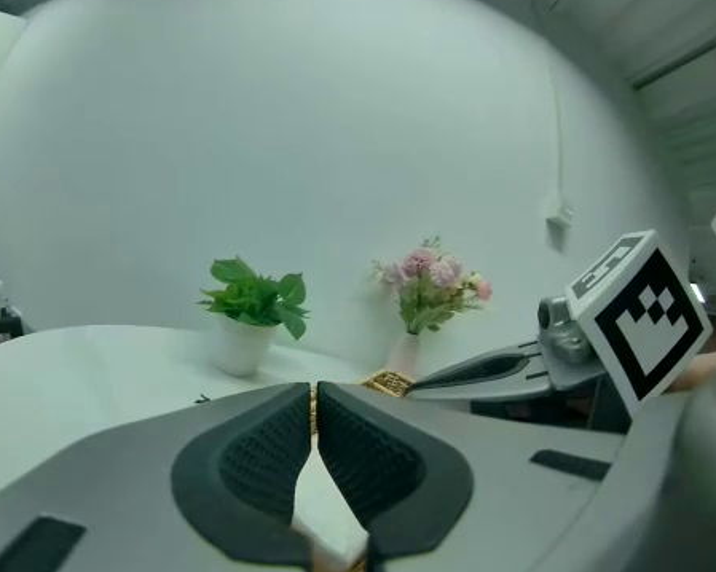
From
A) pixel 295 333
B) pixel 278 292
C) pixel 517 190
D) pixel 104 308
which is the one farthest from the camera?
pixel 517 190

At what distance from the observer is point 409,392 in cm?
18.3

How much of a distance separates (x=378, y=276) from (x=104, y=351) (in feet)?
1.85

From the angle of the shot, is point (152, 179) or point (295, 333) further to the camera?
point (152, 179)

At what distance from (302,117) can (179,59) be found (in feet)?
1.58

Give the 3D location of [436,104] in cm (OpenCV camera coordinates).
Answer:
(24.2, -50.9, 58.2)

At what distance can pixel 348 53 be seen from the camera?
0.52 m

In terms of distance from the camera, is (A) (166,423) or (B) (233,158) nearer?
(A) (166,423)

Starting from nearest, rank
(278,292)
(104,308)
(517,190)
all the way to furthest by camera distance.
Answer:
(278,292), (104,308), (517,190)

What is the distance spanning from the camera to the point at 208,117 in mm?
474

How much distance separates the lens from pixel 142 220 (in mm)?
468

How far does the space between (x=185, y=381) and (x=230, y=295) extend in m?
0.14

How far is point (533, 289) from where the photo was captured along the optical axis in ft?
2.28

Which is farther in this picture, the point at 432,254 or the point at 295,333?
the point at 432,254

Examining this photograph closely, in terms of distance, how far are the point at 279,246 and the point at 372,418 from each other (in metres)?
0.53

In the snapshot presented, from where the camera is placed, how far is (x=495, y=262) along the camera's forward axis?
25.83 inches

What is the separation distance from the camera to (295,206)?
0.54 meters

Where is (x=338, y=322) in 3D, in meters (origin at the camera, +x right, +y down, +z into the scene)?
(-0.046, 0.091, 0.589)

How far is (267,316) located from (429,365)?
18.52 inches

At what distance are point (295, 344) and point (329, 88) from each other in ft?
2.24

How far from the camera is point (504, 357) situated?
185mm

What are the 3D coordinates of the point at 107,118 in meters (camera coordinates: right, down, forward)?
(-0.762, -0.526, 0.399)

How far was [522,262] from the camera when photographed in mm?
677
